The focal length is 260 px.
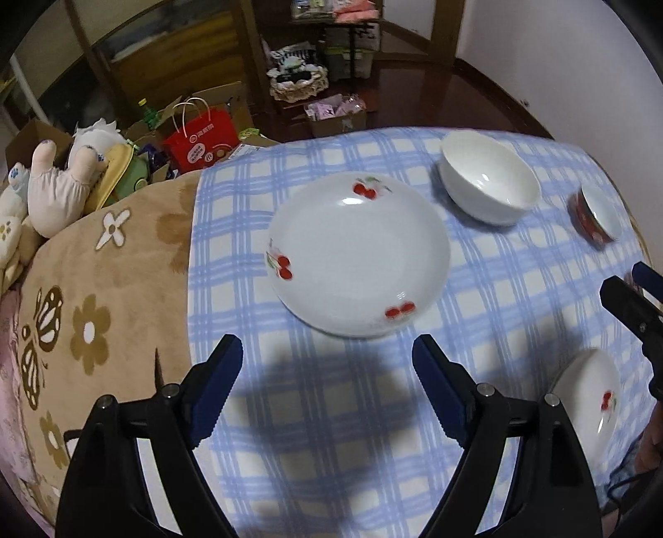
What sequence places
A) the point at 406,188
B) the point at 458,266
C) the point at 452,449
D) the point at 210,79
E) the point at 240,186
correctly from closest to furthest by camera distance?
1. the point at 452,449
2. the point at 458,266
3. the point at 406,188
4. the point at 240,186
5. the point at 210,79

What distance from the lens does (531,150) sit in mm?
314

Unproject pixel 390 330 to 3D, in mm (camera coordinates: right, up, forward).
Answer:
(53, -52, 211)

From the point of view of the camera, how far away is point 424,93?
3.892ft

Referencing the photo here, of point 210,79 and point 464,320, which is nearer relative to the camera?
point 464,320

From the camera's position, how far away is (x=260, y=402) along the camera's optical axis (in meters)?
0.20

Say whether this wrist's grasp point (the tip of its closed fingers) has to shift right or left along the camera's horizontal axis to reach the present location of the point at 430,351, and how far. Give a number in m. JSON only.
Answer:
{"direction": "right", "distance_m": 0.043}

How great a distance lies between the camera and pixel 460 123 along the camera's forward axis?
105.5 centimetres

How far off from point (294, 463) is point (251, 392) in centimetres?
7.9

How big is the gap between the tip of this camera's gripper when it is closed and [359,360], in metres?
0.11

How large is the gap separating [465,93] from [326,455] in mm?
1953

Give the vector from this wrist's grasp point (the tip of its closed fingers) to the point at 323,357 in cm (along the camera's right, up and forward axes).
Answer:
(-0.5, -4.5, 9.3)

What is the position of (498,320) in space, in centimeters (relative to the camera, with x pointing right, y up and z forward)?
(17.6, -5.3, 22.0)

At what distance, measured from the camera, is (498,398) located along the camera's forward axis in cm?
6.3

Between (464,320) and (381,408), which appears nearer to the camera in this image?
(381,408)

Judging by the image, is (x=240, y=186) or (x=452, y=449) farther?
(x=240, y=186)

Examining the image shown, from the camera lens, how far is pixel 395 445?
0.612ft

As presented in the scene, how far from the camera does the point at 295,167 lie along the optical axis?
12.29 inches

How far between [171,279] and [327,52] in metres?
1.39

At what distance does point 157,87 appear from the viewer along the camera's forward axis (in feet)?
2.53

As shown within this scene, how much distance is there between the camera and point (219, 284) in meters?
0.25

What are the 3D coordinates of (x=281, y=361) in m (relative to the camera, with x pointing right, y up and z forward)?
(-0.043, -0.084, 0.220)

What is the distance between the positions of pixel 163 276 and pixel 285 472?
25.4 cm

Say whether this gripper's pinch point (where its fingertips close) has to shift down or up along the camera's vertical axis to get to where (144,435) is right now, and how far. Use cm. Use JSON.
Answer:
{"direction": "down", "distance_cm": 2.0}

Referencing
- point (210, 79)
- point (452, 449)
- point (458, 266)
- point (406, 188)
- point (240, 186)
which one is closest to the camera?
point (452, 449)

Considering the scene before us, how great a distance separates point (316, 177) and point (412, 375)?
0.822ft

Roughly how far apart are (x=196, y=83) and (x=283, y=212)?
1.13 meters
